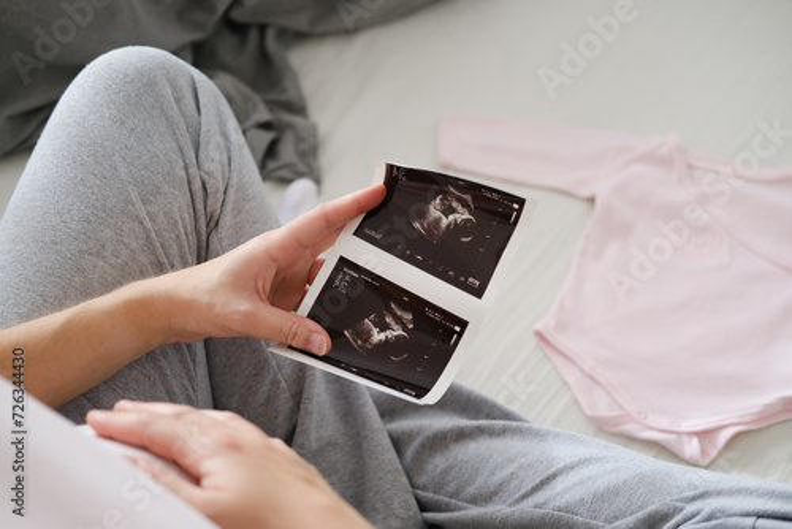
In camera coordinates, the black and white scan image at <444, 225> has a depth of 78.4 cm.
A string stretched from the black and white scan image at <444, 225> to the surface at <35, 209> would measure 27.0 cm.
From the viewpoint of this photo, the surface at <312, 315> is 78.2 cm away.
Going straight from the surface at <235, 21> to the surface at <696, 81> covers 45.0 cm.
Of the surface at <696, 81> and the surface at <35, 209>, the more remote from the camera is the surface at <696, 81>.
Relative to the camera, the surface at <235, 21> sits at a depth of 115.8 cm.
